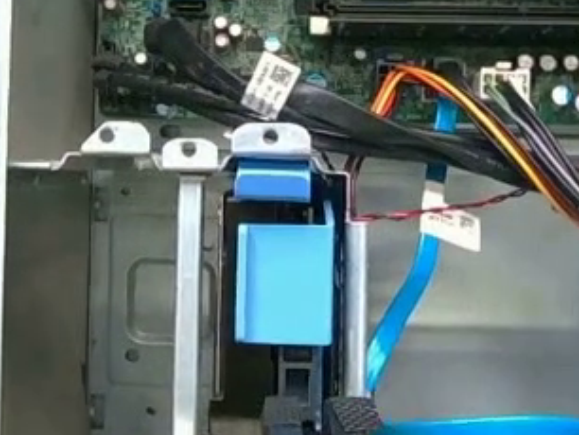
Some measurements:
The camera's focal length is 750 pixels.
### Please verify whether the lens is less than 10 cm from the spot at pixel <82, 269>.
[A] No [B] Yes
[A] No

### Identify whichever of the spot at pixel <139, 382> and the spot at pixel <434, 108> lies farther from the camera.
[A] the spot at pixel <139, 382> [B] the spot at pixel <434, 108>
[A] the spot at pixel <139, 382>

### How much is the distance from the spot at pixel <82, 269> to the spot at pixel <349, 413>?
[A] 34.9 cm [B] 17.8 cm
[B] 17.8 cm

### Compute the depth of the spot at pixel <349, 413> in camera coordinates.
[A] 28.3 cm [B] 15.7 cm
[B] 15.7 cm

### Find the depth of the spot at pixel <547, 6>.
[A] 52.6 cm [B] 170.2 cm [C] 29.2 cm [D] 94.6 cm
[C] 29.2 cm

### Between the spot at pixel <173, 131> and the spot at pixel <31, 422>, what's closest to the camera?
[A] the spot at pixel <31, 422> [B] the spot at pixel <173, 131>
[A] the spot at pixel <31, 422>

